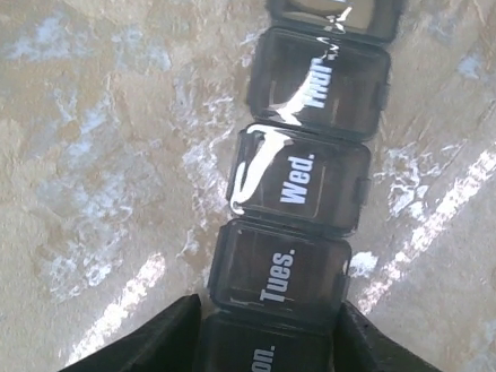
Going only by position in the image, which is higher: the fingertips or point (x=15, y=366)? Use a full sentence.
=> In the image, the fingertips appear higher than point (x=15, y=366).
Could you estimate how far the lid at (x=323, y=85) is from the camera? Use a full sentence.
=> The lid at (x=323, y=85) lies at roughly 0.13 meters from the camera.
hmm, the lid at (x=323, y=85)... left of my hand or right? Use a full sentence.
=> Aligning the TCP with the lid at (x=323, y=85) requires a shift to the right.
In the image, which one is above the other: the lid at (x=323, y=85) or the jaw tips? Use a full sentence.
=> The lid at (x=323, y=85) appears above the jaw tips in the image.
